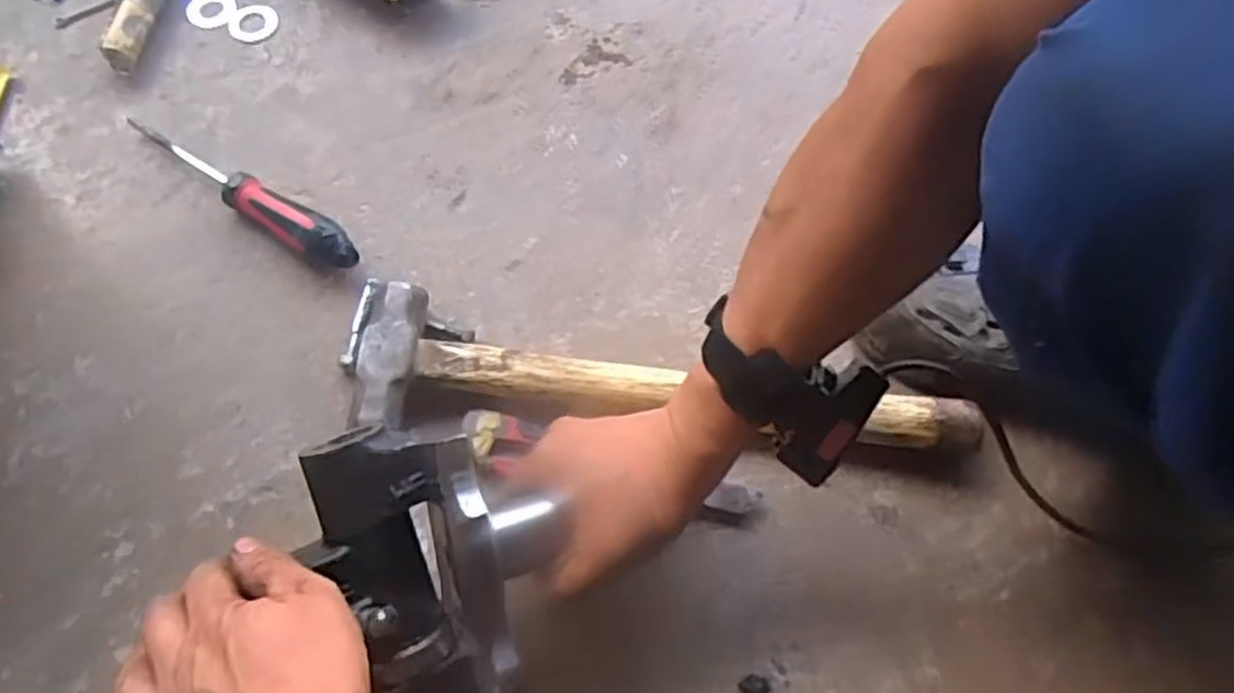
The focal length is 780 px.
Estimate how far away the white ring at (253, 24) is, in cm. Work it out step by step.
Opposite edges: (227, 24), (279, 24)
Physical size across the view ≈ 4.6 cm
Apparent size = 279 − 227 = 52 px
Distance = focal length × physical size / apparent size = 780 × 4.6 / 52 = 69.0 cm
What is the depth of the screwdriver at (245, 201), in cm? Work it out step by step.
Opposite edges: (129, 118), (347, 269)
Physical size across the view ≈ 20.1 cm
Apparent size = √((347 − 129)² + (269 − 118)²) = 265 px
Distance = focal length × physical size / apparent size = 780 × 20.1 / 265 = 59.2 cm
